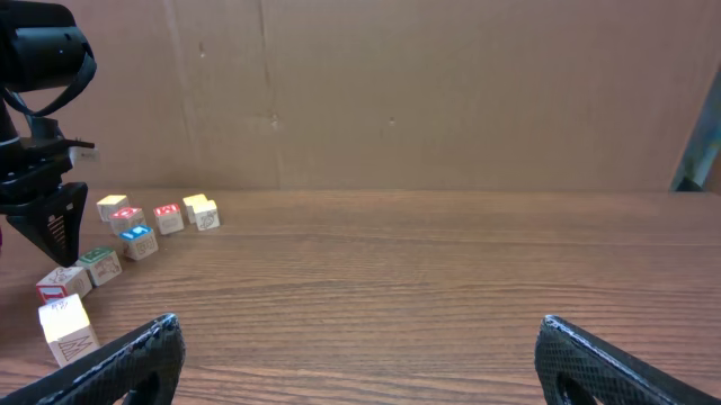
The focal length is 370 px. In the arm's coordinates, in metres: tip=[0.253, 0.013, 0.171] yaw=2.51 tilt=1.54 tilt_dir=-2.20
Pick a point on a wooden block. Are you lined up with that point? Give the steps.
Wooden block: at (71, 338)
Spot straight below the gripper: below the image
Error right in the image: about -0.242 m
Error up in the image: about 0.150 m
Image right, in the arm's axes = (cos(yaw), sin(yaw)) = (cos(2.51), sin(2.51)) = (-0.807, 0.590)
Image up, in the arm's axes = (-sin(yaw), cos(yaw)) = (-0.590, -0.807)
Move = error right * image right + error up * image up = -0.242 * (-0.807, 0.590) + 0.150 * (-0.590, -0.807) = (0.107, -0.264) m
Goal = tip + move = (0.253, 0.013) + (0.107, -0.264) = (0.360, -0.251) m
Length of the move = sqrt(0.107^2 + (-0.264)^2) = 0.285 m
Lined up (within 0.02 m)? 0.285 >= 0.02, so no
